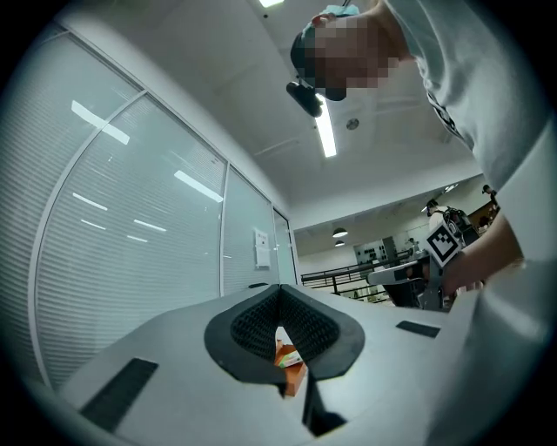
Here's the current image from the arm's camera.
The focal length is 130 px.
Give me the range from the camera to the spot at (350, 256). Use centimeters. roughly 581 centimeters
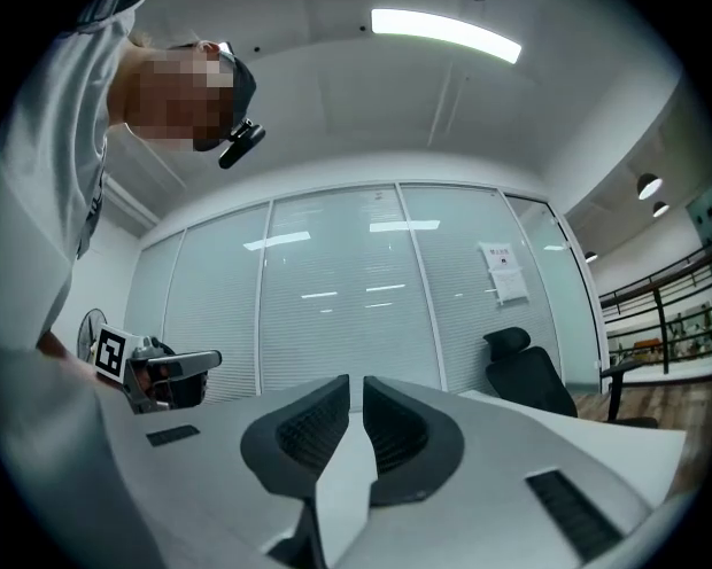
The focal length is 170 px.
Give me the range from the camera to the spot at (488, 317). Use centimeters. roughly 102 centimeters
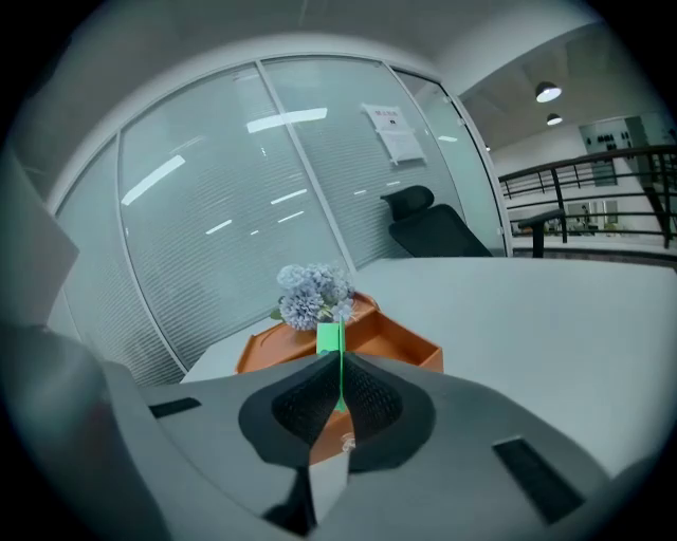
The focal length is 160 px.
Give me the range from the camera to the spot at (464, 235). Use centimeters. roughly 79 centimeters
